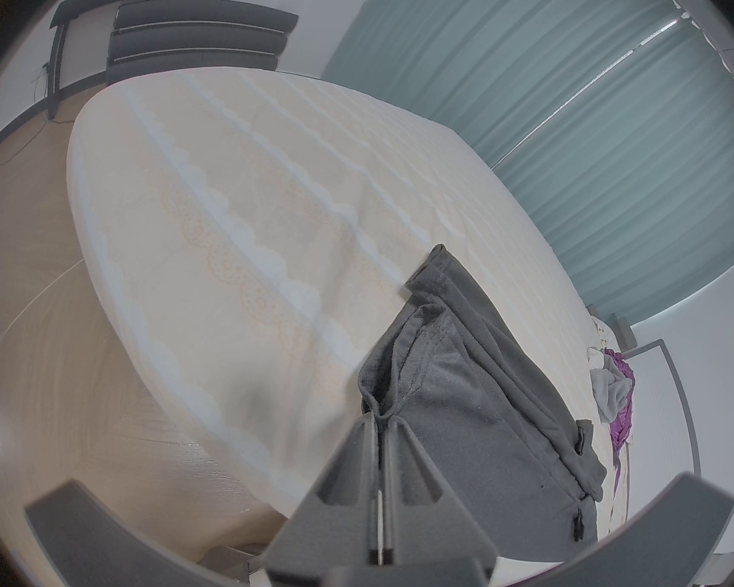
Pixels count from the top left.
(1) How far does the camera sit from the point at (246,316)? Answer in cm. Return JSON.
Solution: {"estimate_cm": 10.1}
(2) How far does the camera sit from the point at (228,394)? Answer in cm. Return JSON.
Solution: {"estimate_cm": 8.3}
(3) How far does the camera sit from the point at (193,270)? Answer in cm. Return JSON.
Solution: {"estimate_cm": 9.6}
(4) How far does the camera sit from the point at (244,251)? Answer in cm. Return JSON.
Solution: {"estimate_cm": 11.6}
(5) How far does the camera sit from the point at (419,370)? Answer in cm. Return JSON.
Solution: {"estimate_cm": 13.0}
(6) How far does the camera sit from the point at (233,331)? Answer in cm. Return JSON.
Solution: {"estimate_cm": 9.5}
